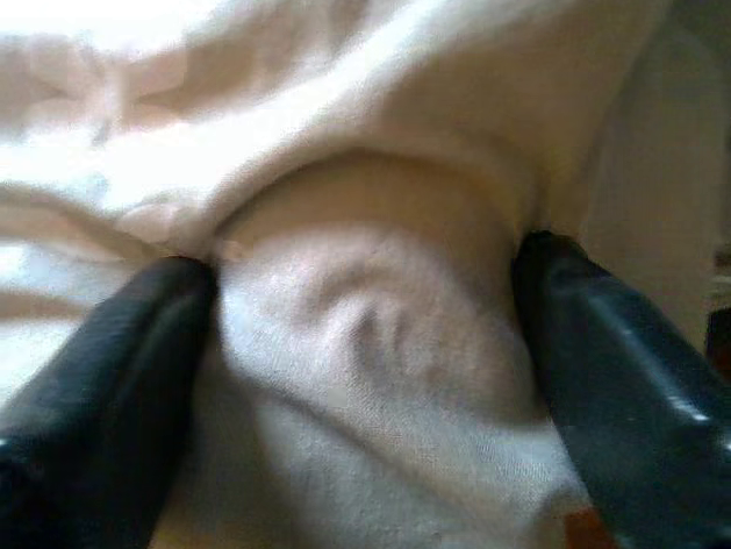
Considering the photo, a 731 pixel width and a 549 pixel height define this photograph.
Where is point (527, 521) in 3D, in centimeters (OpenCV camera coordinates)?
(2.5, 3.8, 7.2)

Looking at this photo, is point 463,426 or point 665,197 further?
point 665,197

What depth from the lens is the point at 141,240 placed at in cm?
8.6

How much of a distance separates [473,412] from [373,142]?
46 millimetres

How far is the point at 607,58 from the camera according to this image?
76mm

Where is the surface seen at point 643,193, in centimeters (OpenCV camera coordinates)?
(6.0, -1.8, 10.1)

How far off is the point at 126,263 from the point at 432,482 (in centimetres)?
6.8

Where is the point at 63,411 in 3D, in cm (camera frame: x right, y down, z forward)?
(-3.5, 1.6, 5.4)

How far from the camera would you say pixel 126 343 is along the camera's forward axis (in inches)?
2.48

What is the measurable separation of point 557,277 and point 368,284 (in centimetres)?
3.1

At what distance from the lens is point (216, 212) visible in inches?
3.21

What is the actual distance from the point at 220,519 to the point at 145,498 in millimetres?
13

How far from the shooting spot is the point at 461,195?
0.078m

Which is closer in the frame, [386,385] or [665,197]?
[386,385]

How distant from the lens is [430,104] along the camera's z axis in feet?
0.229

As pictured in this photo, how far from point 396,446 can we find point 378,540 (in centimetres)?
1.3

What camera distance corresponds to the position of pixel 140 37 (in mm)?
76

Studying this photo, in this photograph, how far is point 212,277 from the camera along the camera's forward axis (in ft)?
0.281

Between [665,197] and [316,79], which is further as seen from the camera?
[665,197]

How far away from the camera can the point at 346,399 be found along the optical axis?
7.2cm

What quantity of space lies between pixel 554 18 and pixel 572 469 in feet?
0.226
